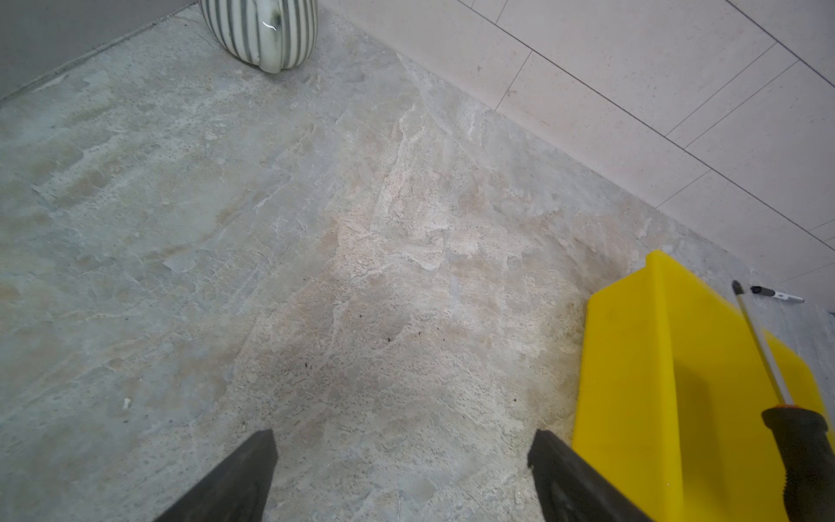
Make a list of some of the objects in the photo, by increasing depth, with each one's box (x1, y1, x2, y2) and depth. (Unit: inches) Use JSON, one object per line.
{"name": "striped ceramic vase", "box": [199, 0, 317, 73], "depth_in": 9.7}
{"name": "yellow plastic bin", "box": [572, 251, 825, 522], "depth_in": 11.3}

